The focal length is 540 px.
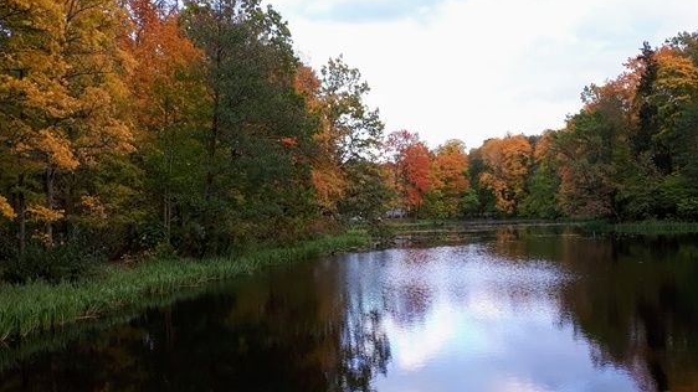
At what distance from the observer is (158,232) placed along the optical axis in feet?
63.3

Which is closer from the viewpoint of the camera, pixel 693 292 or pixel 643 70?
pixel 693 292

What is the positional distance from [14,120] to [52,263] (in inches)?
137

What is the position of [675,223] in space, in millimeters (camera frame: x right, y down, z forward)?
(21691, 1856, 35183)

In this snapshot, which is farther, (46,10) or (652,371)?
(46,10)

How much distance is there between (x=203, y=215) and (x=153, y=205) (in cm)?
290

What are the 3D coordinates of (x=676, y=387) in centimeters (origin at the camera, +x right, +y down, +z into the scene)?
(424, 249, 687)

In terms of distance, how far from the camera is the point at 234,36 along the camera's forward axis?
19.0 m

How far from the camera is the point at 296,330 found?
10.9 meters

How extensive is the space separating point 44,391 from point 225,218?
12104 mm

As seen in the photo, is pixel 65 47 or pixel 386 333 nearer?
pixel 386 333

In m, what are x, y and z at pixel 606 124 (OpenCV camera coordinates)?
(20.29, -5.62, 41.71)

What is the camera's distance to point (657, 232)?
34346 millimetres

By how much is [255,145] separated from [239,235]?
3.42 metres

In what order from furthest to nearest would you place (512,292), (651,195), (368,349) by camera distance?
(651,195), (512,292), (368,349)

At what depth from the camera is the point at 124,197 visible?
57.7 feet

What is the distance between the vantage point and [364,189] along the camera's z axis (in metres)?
30.9

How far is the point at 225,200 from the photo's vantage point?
783 inches

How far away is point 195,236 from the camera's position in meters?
19.7

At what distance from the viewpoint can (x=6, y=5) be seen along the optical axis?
10.1 m

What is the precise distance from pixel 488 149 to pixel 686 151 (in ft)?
118

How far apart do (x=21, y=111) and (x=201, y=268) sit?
7281 mm

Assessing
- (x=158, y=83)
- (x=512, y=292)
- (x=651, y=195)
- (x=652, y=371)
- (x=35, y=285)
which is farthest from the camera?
(x=651, y=195)
